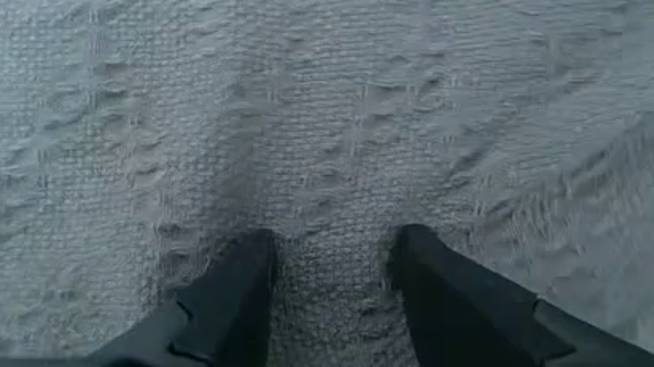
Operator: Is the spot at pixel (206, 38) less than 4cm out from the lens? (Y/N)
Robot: N
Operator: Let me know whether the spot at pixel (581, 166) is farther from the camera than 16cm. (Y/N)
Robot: N
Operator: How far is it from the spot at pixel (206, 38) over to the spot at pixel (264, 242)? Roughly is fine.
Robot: 4cm
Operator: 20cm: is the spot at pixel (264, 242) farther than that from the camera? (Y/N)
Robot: N
